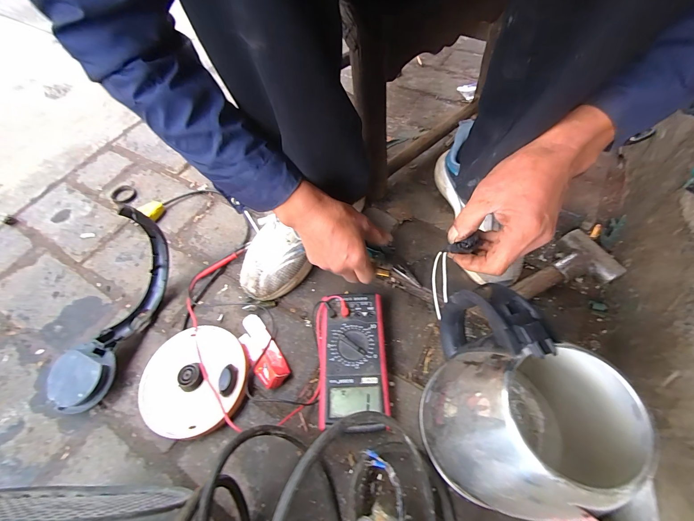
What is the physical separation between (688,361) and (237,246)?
0.611 metres

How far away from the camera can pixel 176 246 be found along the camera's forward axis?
1.840 ft

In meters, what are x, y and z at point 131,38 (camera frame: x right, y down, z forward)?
(-0.171, -0.177, 0.238)

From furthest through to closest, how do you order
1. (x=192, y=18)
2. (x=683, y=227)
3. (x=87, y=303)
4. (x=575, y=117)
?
(x=87, y=303), (x=683, y=227), (x=575, y=117), (x=192, y=18)

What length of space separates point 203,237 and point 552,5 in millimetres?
563

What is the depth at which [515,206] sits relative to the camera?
271 mm

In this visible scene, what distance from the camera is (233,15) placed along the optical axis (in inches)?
7.91

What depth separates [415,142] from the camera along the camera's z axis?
23.39 inches

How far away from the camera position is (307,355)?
1.431 feet

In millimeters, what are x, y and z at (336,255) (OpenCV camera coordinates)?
(-12, -6, 368)

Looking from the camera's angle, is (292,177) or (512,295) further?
(292,177)

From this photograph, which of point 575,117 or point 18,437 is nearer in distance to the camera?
point 575,117

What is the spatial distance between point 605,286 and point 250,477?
0.580m

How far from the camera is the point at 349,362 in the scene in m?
0.400

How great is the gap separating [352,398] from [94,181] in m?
0.739

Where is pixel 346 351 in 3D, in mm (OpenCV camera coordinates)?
(0, 124, 407)

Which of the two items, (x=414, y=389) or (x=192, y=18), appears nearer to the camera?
(x=192, y=18)

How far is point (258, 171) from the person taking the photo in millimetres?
307

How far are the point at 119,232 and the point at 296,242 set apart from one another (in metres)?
0.397

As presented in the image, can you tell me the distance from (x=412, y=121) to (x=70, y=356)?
30.67 inches

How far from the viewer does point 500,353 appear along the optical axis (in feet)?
0.787

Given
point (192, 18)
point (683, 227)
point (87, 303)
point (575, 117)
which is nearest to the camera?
point (192, 18)

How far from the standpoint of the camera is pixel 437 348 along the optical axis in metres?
0.438
